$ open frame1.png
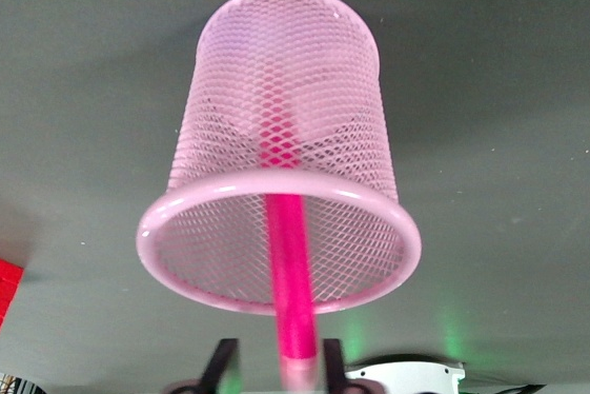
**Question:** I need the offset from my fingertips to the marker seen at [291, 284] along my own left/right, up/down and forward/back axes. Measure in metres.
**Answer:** right by 0.006; up by 0.046; back by 0.031

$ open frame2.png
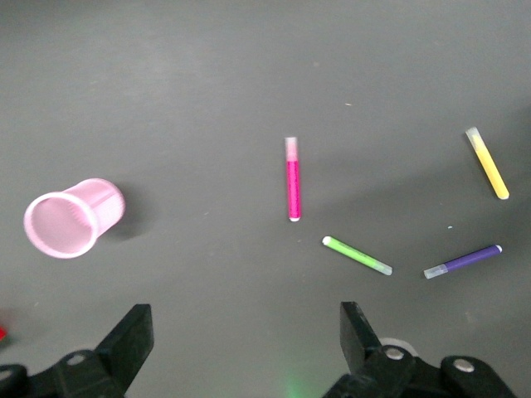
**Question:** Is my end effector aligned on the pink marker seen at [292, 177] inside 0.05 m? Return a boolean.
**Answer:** False

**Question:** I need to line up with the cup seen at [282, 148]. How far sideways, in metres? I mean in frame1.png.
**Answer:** right by 0.004

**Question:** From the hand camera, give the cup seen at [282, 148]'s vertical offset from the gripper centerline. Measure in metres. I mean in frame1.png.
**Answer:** up by 0.088

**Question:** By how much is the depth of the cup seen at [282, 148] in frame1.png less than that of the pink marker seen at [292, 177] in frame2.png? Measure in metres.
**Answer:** 0.383

